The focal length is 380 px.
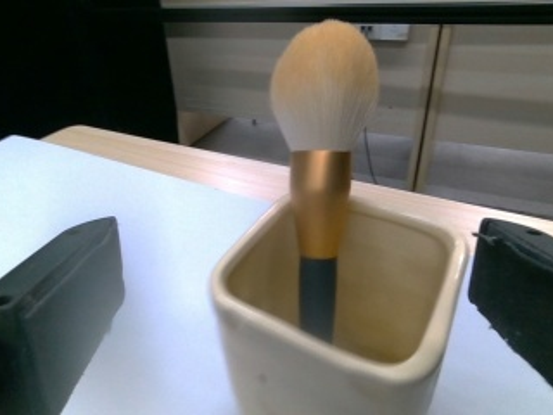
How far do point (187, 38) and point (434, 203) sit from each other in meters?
1.452

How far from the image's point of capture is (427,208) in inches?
14.78

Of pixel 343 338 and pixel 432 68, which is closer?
pixel 343 338

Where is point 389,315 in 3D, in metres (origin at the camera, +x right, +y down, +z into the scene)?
(0.057, 0.055, 0.193)

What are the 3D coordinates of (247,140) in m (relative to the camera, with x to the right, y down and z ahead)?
(-0.156, -0.361, 2.033)

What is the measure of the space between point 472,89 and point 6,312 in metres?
1.415

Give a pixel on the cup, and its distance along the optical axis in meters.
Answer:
[329, 363], 0.111 meters

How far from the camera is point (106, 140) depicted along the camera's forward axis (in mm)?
570

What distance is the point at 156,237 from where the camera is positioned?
13.14 inches

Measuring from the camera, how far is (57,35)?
1.209 metres

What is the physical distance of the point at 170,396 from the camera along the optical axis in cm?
21.3

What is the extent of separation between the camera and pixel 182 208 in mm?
369

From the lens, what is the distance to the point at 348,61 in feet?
0.485

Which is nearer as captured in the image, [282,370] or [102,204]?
[282,370]

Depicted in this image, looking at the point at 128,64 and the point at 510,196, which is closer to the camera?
the point at 128,64

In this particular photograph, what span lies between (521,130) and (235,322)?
140.9cm

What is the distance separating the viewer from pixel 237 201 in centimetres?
37.5

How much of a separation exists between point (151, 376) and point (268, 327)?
14.3cm
